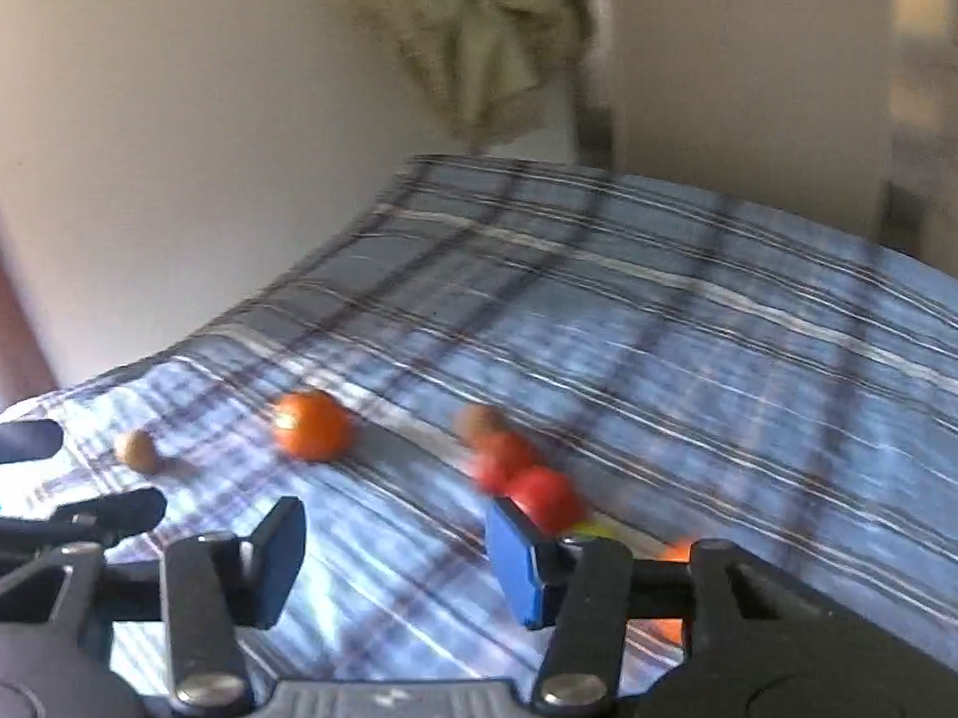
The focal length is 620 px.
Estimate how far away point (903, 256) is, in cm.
34.3
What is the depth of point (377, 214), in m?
0.587
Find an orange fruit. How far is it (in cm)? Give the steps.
Pixel: (311, 428)
Opposite edges: (272, 425), (351, 425)
Apparent size = 351 - 272 = 79 px
Physical size ≈ 3.9 cm
Distance from the camera = focal length * physical size / apparent size = 620 * 3.9 / 79 = 30.6 cm
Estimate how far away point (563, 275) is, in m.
0.431
